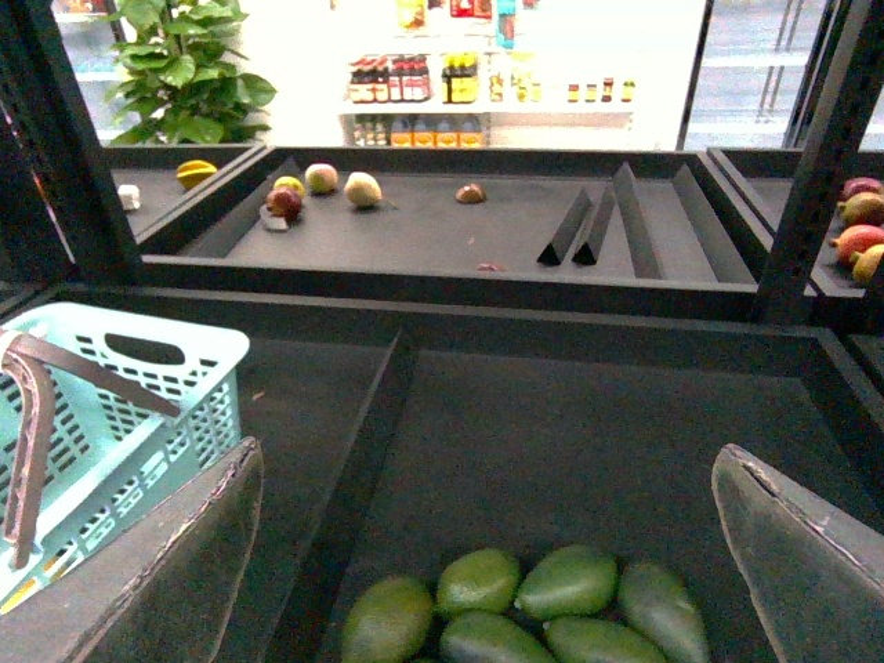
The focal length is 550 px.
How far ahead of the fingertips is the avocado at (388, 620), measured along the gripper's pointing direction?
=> 20.2 centimetres
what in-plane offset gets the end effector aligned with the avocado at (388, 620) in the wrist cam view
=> 5.4 centimetres to the left / 36.4 centimetres down
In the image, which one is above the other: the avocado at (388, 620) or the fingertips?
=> the fingertips
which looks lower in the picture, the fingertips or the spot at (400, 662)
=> the spot at (400, 662)
